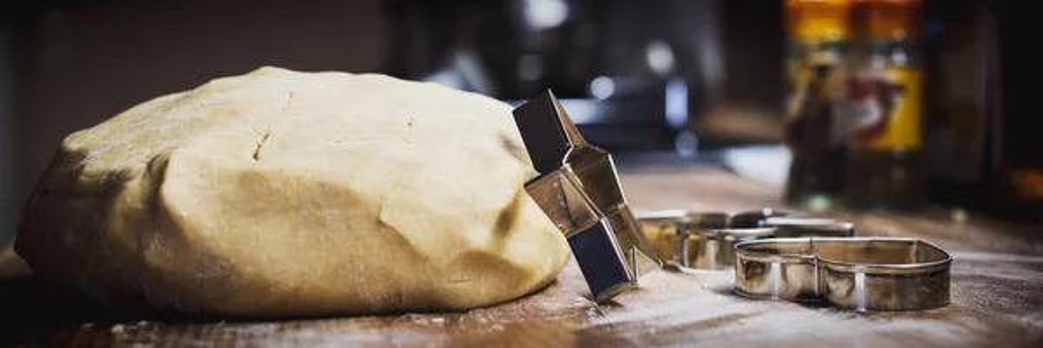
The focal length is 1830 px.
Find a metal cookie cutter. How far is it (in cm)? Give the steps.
Pixel: (845, 272)
Edge pixels: (736, 267), (948, 277)
Size in the image = sqrt((948 - 736)^2 + (277 - 267)^2) = 212 px
Actual size ≈ 6.2 cm
Distance from the camera = focal length * actual size / size in the image = 1830 * 6.2 / 212 = 53.5 cm
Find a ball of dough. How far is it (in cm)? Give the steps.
Pixel: (298, 199)
Edge pixels: (26, 204), (527, 199)
Size in the image = sqrt((527 - 26)^2 + (204 - 199)^2) = 501 px
Actual size ≈ 14.2 cm
Distance from the camera = focal length * actual size / size in the image = 1830 * 14.2 / 501 = 51.9 cm
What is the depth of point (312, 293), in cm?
51.0
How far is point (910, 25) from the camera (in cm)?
75.8
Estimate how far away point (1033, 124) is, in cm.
75.9
